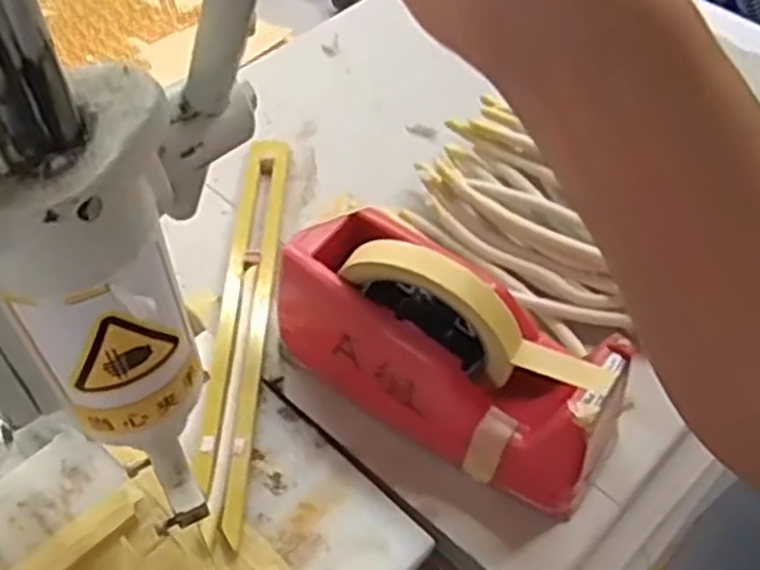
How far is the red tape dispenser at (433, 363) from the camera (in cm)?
44.5
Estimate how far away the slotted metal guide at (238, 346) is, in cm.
52.6
